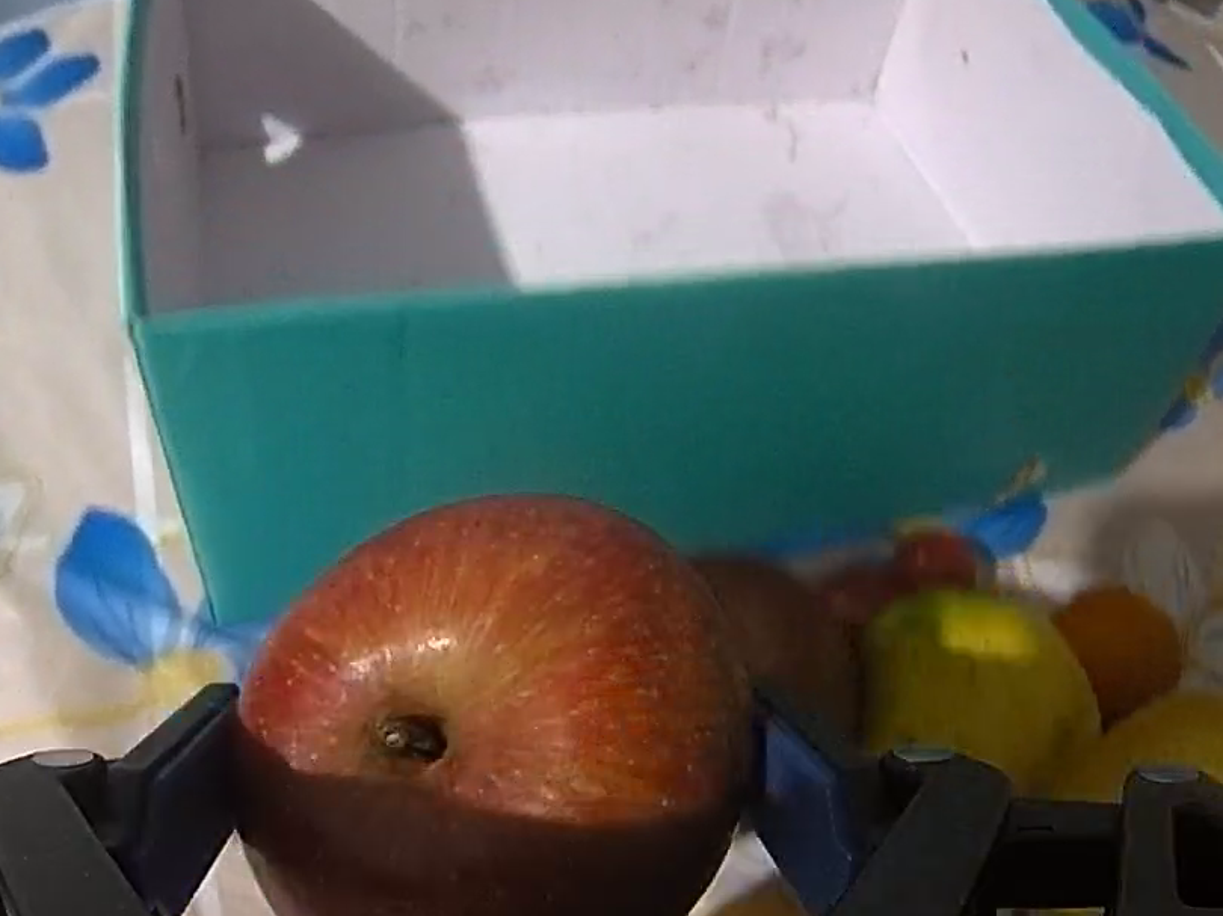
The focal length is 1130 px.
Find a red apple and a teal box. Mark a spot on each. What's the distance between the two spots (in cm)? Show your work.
Red apple: at (495, 762), depth ≈ 11.2 cm
Teal box: at (739, 204), depth ≈ 39.7 cm
Difference across the image ≈ 14.7 cm
Depth difference = 39.7 - 11.2 = 28.5 cm
Distance = sqrt(difference across the image^2 + depth difference^2) = sqrt(14.7^2 + 28.5^2) = 32.1 cm
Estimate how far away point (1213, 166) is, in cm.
26.2
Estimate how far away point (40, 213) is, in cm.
37.9
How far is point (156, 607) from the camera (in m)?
0.283
